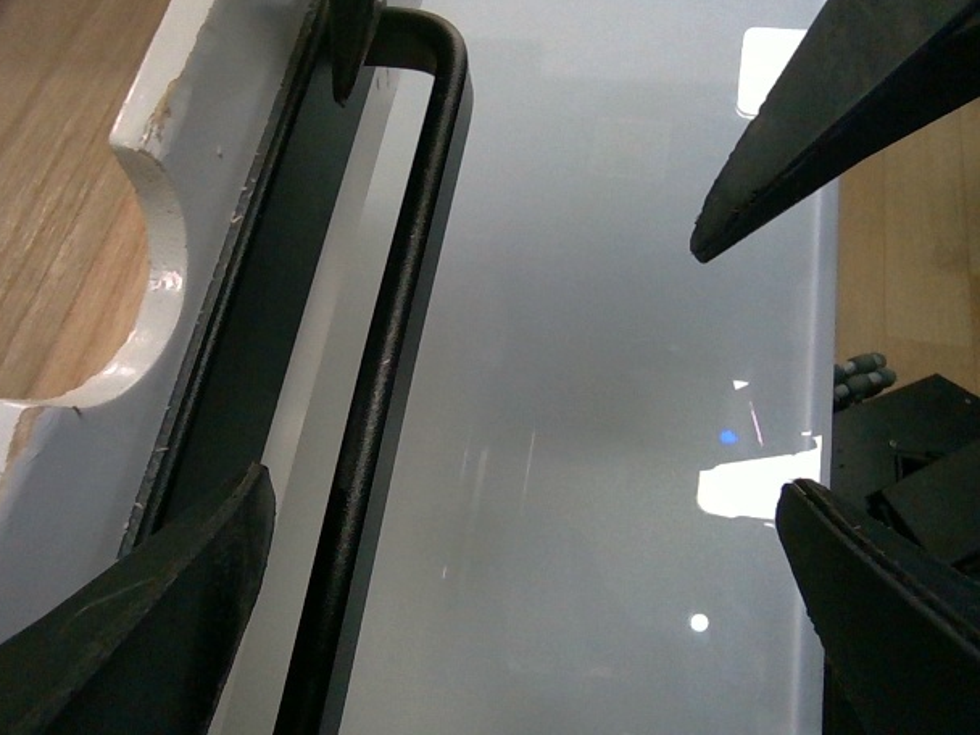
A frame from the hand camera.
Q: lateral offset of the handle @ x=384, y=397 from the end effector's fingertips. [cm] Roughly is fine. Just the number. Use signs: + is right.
-2
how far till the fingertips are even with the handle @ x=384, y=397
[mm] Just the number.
14
